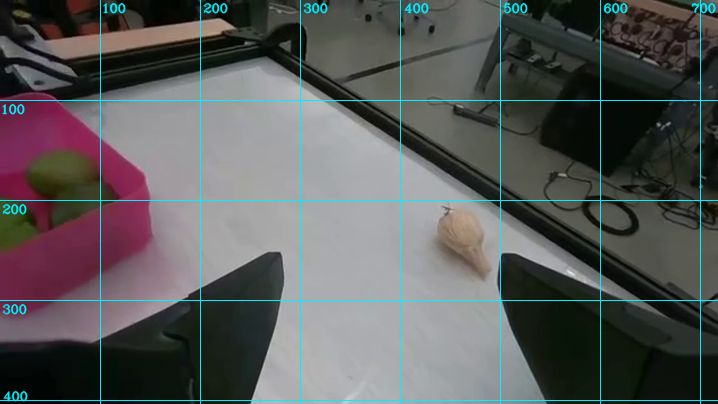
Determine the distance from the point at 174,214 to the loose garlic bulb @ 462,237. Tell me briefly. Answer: About 0.9ft apart.
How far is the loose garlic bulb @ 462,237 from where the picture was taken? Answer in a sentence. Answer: That's 1.1ft.
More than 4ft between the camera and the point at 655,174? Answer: yep
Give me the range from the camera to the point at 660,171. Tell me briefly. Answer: Around 7.5ft.
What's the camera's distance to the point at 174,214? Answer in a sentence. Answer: It's roughly 1.1ft from the lens.
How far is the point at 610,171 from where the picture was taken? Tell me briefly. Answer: About 7.0ft.
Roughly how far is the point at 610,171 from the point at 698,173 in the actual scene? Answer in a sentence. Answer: I'd say 2.3ft.
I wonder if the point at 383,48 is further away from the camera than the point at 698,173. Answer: yep
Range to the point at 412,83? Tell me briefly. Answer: Around 8.6ft.
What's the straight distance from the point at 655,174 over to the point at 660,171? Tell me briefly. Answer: Close to 0.3ft.
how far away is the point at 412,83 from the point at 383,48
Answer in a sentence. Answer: That's roughly 1.9ft.
